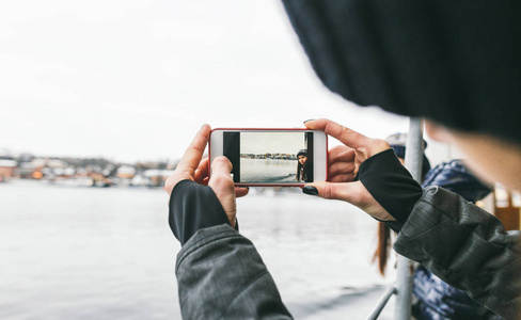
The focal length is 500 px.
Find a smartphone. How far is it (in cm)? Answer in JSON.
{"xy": [272, 155], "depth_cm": 58.8}
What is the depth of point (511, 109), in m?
0.282
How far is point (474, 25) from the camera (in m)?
0.287
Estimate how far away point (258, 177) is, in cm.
57.4
